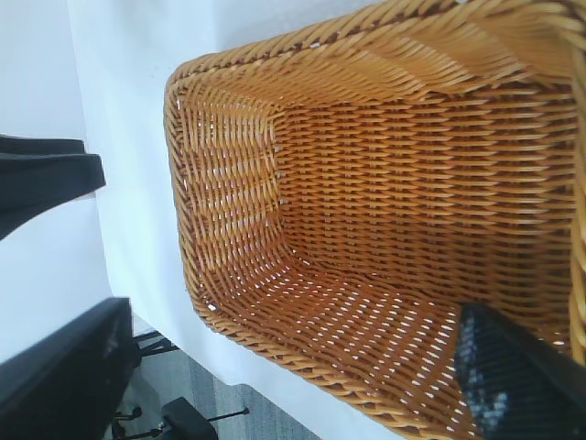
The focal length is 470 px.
Straight-line distance, the surface at (134,140) to the surface at (368,271): 407 millimetres.
Along the camera's viewing axis, the surface at (368,271) is 321 millimetres out.
The surface at (246,69) appears at a camera distance of 256 millimetres.
From the camera's viewpoint, the closer of the surface at (501,200) and the surface at (275,166) is the surface at (501,200).
The surface at (241,286) lies at roughly 362 millimetres from the camera.
The estimated distance from the surface at (78,82) to the surface at (275,166) is 515 millimetres.
The camera's distance to the surface at (78,82) is greater than its distance to the surface at (134,140) by 126 millimetres.
